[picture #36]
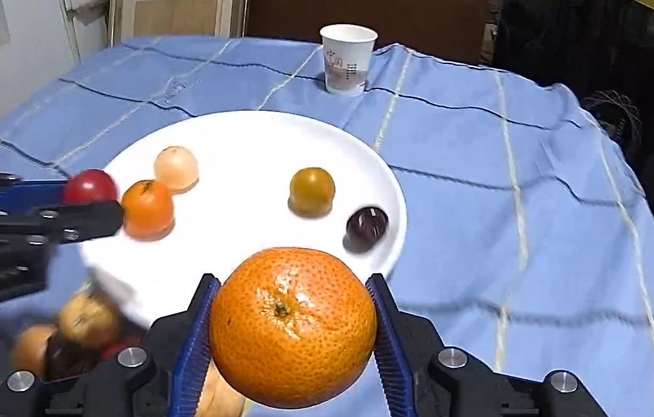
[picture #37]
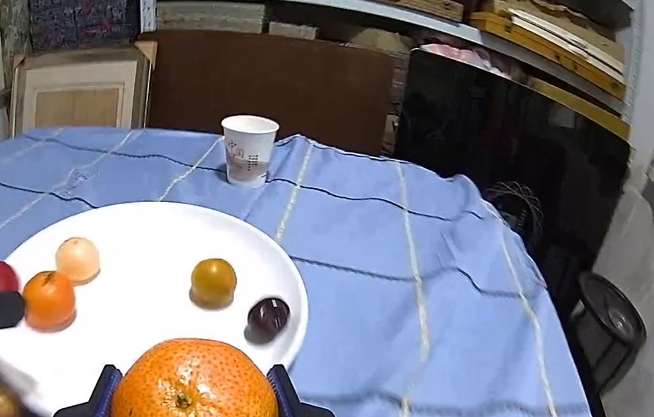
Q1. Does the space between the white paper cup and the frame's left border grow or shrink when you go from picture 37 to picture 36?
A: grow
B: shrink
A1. A

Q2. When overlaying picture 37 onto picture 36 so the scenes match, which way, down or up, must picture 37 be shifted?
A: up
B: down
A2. A

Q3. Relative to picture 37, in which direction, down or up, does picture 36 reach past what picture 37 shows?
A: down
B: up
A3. A

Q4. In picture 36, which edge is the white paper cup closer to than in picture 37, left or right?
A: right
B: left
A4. A

